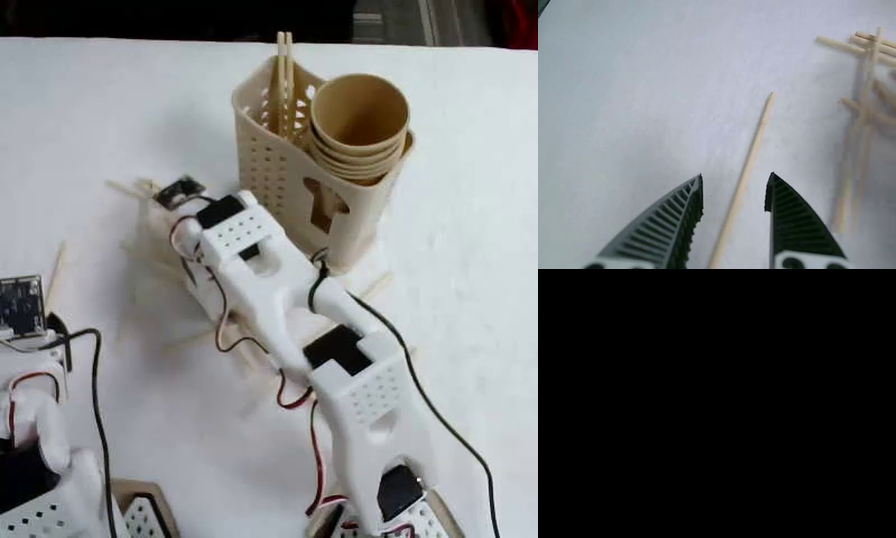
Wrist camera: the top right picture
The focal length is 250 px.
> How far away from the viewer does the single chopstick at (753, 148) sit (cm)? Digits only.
21.2
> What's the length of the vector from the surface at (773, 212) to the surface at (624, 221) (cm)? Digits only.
15.4
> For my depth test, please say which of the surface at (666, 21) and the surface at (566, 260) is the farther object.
surface at (666, 21)
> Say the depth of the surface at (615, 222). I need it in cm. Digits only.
21.3
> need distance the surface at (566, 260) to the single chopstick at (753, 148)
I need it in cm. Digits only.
18.0
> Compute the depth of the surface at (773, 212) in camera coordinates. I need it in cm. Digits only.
10.0
